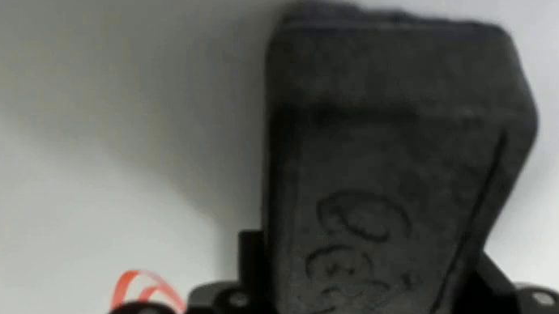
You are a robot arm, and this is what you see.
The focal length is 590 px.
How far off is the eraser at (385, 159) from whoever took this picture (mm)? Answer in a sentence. It's about 109 mm away.
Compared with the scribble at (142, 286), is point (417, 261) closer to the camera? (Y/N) Y
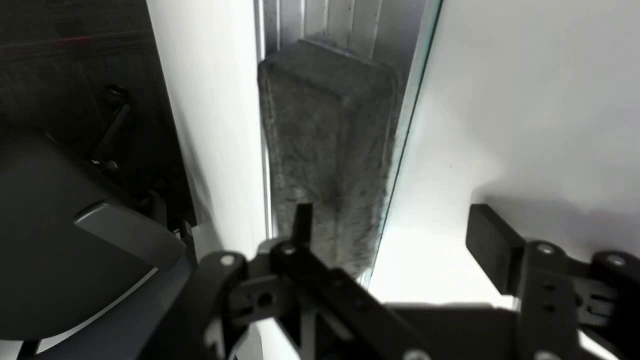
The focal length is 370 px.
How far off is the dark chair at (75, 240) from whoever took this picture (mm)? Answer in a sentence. It's about 893 mm away.
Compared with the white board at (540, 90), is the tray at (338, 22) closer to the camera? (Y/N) N
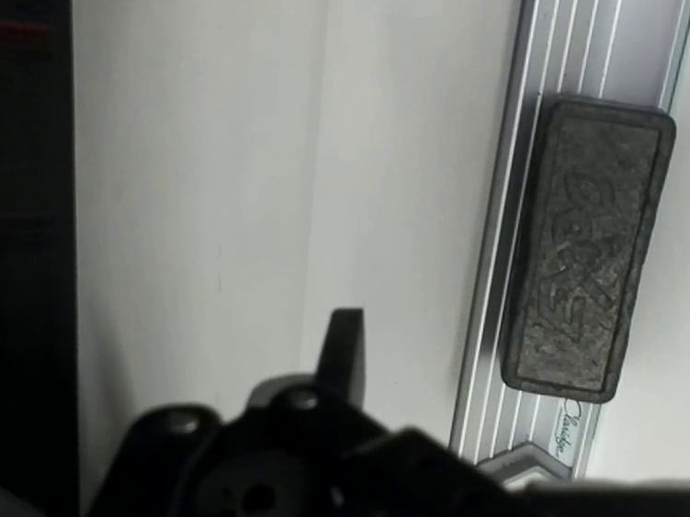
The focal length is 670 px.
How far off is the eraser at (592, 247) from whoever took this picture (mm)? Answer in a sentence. It's about 274 mm away.
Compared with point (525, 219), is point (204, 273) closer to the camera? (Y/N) N
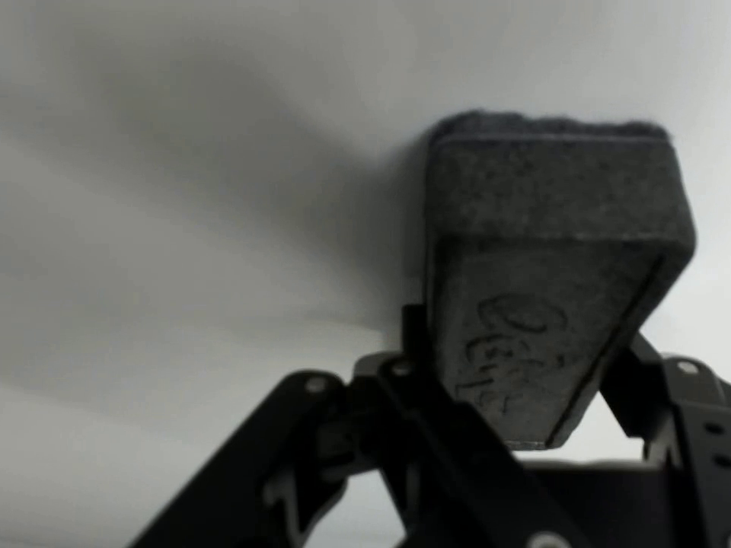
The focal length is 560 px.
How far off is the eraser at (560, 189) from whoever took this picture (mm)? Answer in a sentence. It's about 100 mm away.
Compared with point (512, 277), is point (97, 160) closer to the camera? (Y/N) N
